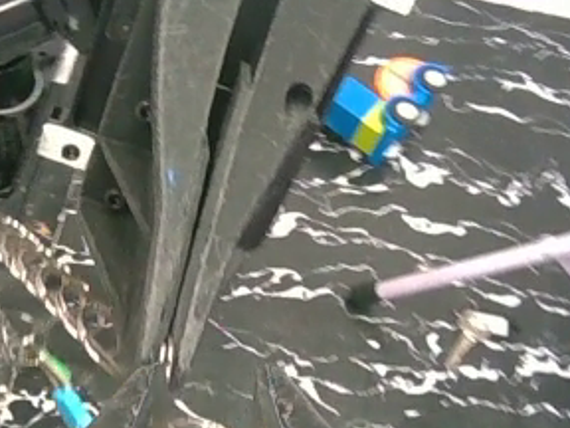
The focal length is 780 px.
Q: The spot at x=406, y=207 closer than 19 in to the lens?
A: No.
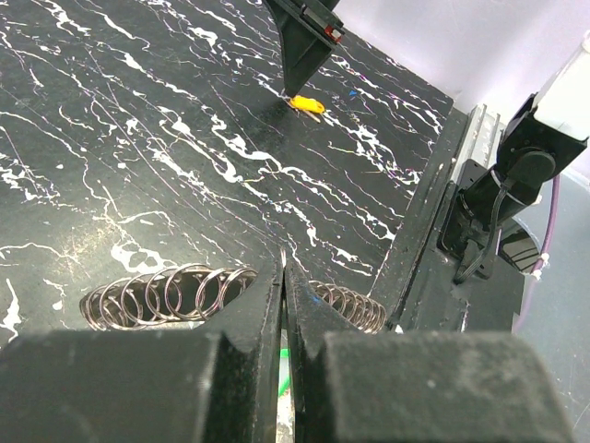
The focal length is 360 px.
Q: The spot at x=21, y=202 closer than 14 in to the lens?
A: Yes.
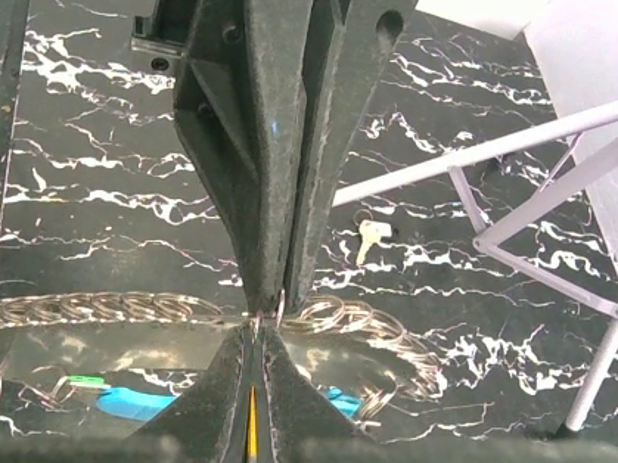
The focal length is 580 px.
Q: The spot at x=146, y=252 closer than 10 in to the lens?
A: No.
